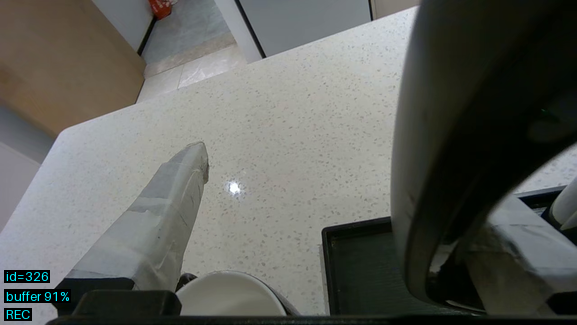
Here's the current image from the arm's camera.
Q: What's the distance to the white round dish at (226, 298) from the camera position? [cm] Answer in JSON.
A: {"answer_cm": 17.5}
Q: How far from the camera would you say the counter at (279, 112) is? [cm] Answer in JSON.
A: {"answer_cm": 39.6}
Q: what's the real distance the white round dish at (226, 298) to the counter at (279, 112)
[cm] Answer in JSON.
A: {"answer_cm": 27.0}
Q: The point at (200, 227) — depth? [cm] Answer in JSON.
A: {"answer_cm": 32.8}
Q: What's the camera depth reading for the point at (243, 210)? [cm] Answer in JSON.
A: {"answer_cm": 32.1}
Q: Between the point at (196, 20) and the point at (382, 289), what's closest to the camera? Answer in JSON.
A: {"answer": "point at (382, 289)"}
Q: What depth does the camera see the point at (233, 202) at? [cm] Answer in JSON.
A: {"answer_cm": 33.4}
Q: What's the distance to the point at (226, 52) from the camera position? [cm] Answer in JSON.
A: {"answer_cm": 225.0}
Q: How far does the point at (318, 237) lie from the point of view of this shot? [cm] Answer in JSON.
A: {"answer_cm": 27.3}
